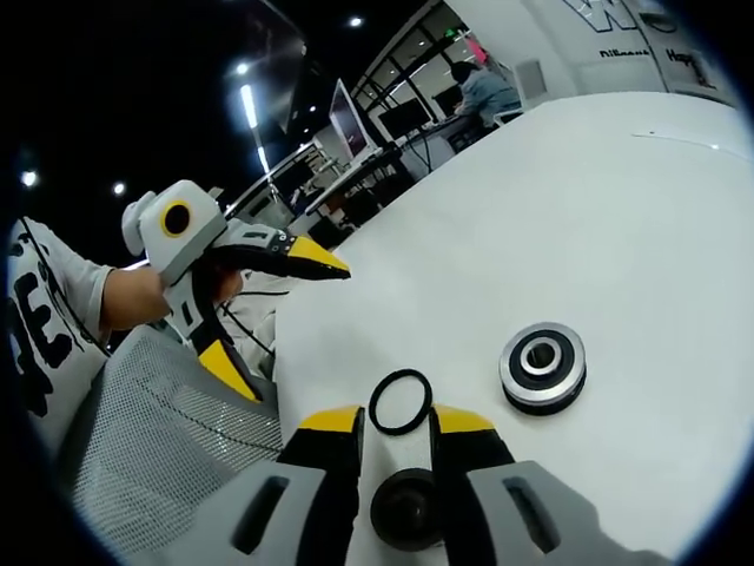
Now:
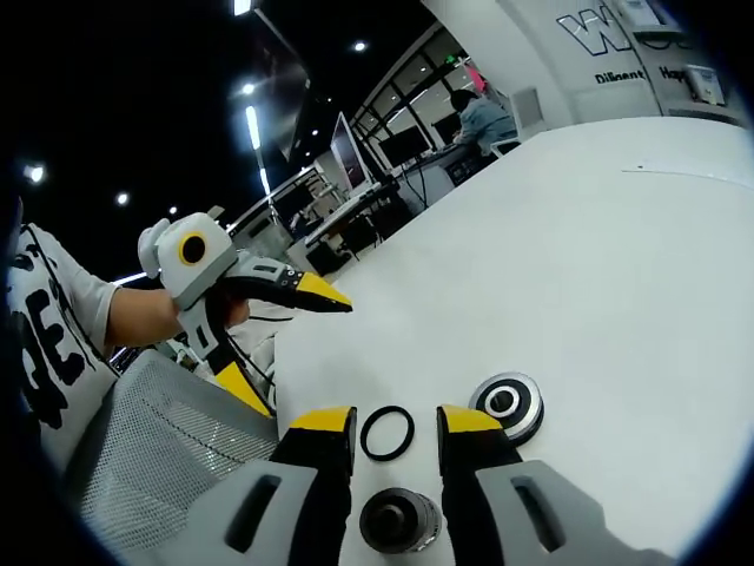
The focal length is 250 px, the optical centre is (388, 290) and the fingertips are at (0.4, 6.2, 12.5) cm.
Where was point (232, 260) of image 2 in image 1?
[221, 228]
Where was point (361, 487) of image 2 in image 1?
[371, 470]
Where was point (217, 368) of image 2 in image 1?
[201, 347]
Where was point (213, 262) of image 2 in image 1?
[199, 232]
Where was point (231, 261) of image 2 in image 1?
[219, 230]
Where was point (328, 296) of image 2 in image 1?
[323, 261]
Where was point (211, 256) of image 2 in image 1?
[197, 226]
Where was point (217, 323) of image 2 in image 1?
[204, 298]
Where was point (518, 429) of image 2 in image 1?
[562, 390]
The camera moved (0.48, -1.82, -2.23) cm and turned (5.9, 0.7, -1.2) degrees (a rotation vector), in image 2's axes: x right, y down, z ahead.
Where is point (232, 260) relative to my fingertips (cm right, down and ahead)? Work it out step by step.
Match in image 1: (221, 228)
Lens distortion: too large to triangulate
Estimated depth: about 20.5 cm
Right of the camera: about -15.0 cm
Down from the camera: about -2.9 cm
Offset = (right, down, depth) - fingertips = (-15.0, -2.9, 20.5) - (0.4, 6.2, 12.5) = (-15.4, -9.1, 8.0) cm
Between the fingers? no
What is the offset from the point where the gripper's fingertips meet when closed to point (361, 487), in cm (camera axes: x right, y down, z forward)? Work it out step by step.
Match in image 1: (371, 470)
Lens distortion: too large to triangulate
Estimated depth: about 13.1 cm
Right of the camera: about -1.9 cm
Down from the camera: about 13.5 cm
Offset = (right, down, depth) - fingertips = (-1.9, 13.5, 13.1) - (0.4, 6.2, 12.5) = (-2.3, 7.3, 0.6) cm
Between the fingers? no
